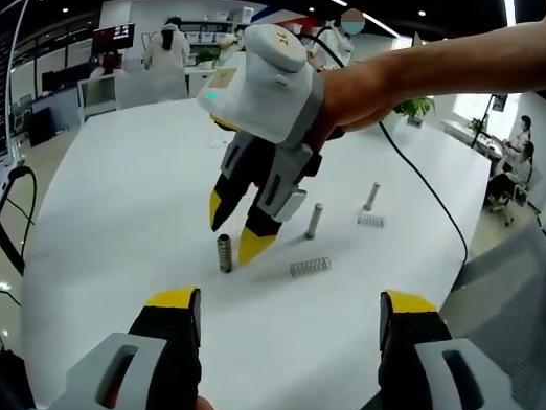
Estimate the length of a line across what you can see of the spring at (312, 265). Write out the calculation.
Actual span ≈ 5.4 cm
Opposite edges: (289, 270), (330, 263)
Span in pixels = √((330 − 289)² + (270 − 263)²) = 42 px
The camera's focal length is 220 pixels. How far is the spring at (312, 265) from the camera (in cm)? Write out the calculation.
Depth = focal length × actual span / span in pixels = 220 × 5.4 / 42 = 28.3 cm
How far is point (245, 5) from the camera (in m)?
4.160
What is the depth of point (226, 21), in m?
4.135
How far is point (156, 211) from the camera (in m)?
0.305
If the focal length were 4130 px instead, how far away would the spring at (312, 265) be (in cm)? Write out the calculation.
Depth = focal length × actual span / span in pixels = 4130 × 5.4 / 42 = 531.0 cm
